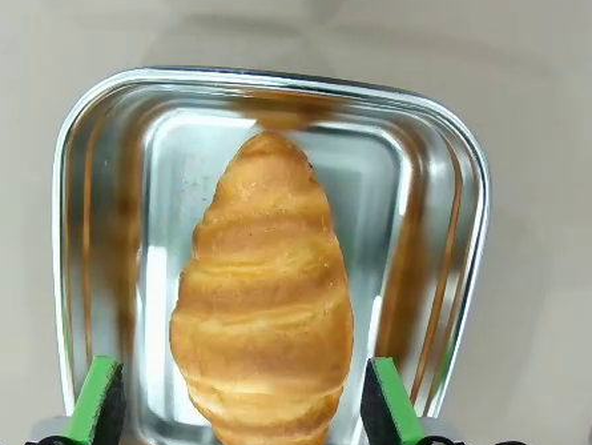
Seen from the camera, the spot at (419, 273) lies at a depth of 17 cm.
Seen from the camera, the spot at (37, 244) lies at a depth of 19 cm.
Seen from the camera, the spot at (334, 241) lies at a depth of 16 cm.
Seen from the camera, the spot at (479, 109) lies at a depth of 17 cm.
